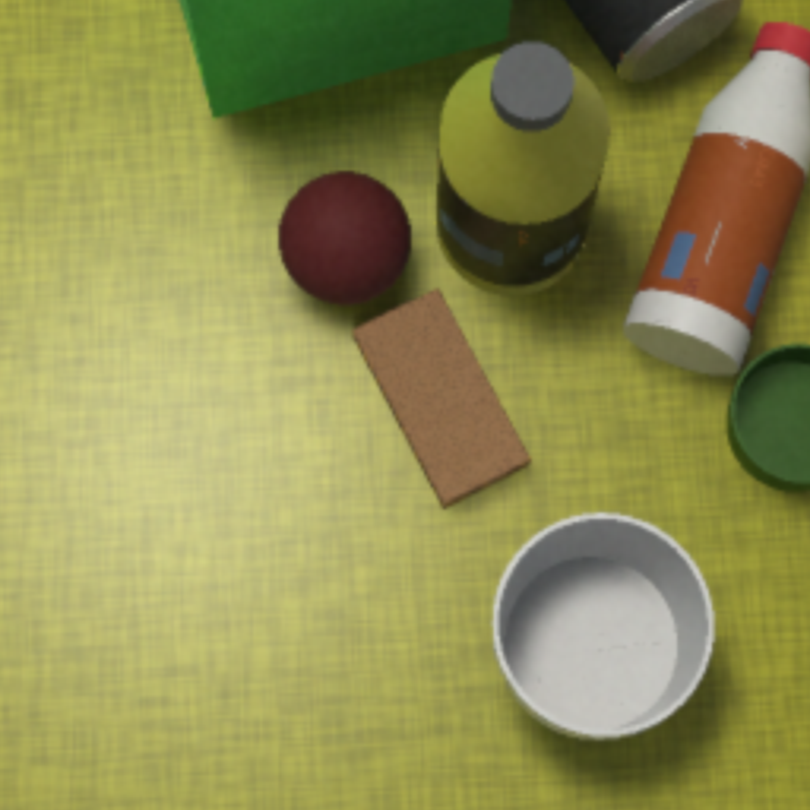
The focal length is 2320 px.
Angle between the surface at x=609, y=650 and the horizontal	0°
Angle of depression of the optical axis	77°
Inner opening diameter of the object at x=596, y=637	0.081 m
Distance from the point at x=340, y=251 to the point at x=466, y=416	0.088 m
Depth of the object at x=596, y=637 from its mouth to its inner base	0.060 m
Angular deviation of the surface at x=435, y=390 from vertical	90°
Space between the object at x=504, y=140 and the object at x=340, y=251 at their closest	0.012 m
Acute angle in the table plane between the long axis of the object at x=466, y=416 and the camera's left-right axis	63°
